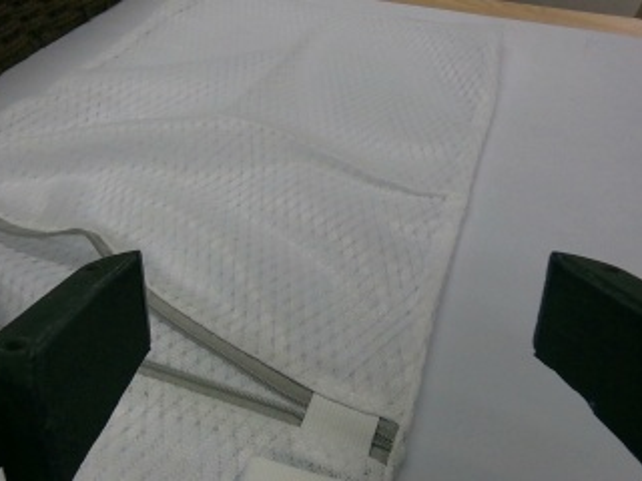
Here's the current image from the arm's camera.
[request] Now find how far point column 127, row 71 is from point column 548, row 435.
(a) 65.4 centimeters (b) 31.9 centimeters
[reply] (b)
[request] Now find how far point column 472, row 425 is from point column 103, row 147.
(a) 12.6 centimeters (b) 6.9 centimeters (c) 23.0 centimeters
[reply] (c)
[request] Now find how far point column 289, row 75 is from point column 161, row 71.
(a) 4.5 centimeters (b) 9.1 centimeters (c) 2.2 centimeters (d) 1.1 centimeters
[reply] (b)
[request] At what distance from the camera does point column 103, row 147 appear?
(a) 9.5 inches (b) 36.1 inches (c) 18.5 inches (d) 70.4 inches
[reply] (a)
